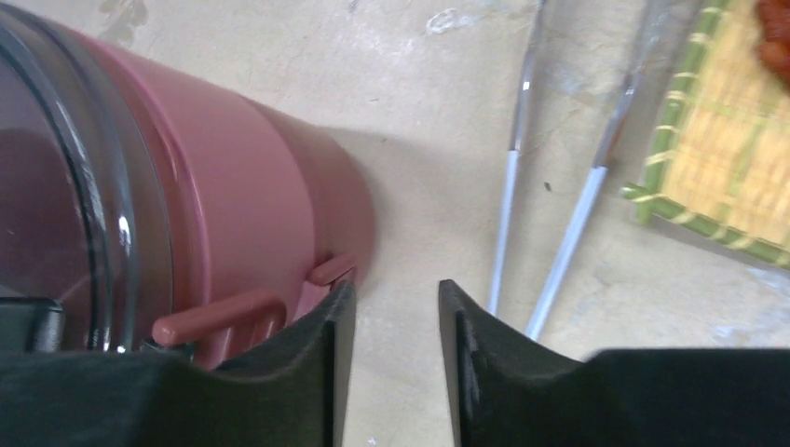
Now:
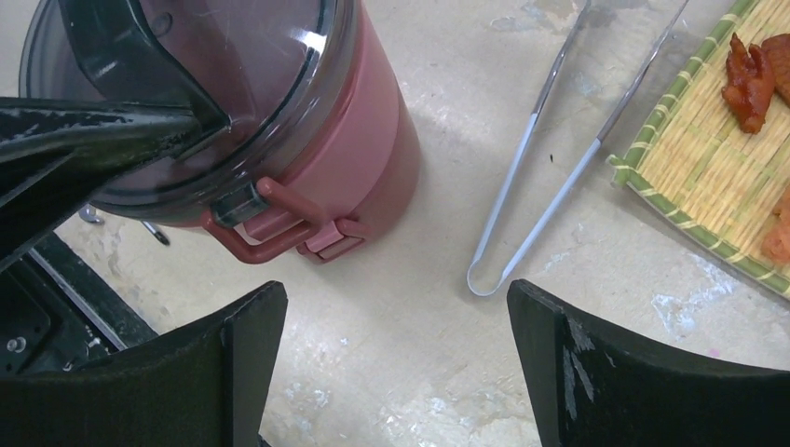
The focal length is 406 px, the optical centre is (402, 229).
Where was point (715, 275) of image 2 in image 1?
[785, 288]
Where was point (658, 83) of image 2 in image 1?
[663, 52]
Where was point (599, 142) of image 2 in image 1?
[603, 168]
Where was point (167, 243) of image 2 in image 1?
hidden
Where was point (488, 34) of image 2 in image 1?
[429, 42]
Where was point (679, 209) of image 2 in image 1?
[725, 225]
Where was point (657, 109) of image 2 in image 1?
[670, 98]
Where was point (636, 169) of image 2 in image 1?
[661, 192]
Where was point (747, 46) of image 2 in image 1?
out of view
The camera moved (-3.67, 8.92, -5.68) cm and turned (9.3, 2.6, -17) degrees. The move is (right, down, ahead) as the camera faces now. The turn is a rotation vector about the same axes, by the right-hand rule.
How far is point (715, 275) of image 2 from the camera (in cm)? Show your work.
Match in image 1: (785, 288)
Lens distortion: small
Without the rotation = (785, 288) rotated by (-9.3, -2.6, 17) degrees = (729, 464)
Parallax in y = 464 - 275 = 189 px
Pixels from centre = 464 - 229 = 235 px
Depth = (focal length × move down - pixels from centre × move ahead) / parallax = (406 × 8.92 - 235 × (-5.68)) / 189 = (3621.52 - (-1334.8)) / 189 = 4956.32 / 189 = 26.2 cm
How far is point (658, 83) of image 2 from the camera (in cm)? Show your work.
Match in image 1: (663, 52)
Lens distortion: small
Without the rotation = (663, 52) rotated by (-9.3, -2.6, 17) degrees = (656, 203)
Parallax in y = 203 - 83 = 120 px
Pixels from centre = 203 - 229 = -26 px
Depth = (focal length × move down - pixels from centre × move ahead) / parallax = (406 × 8.92 - (-26) × (-5.68)) / 120 = (3621.52 - 147.68) / 120 = 3473.84 / 120 = 28.9 cm
